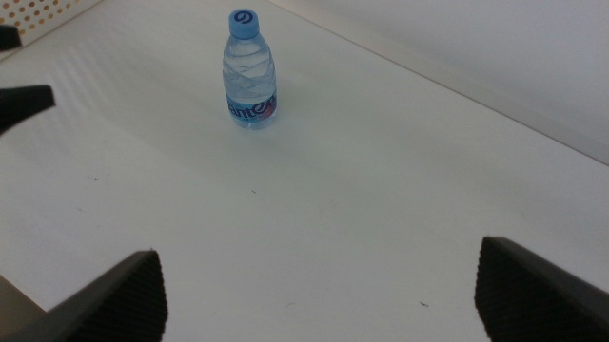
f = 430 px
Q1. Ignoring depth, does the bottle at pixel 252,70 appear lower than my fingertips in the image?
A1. No

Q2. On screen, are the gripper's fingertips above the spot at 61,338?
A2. Yes

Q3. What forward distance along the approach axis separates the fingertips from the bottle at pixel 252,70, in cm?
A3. 41.7 cm

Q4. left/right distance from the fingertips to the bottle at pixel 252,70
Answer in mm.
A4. Left: 68 mm

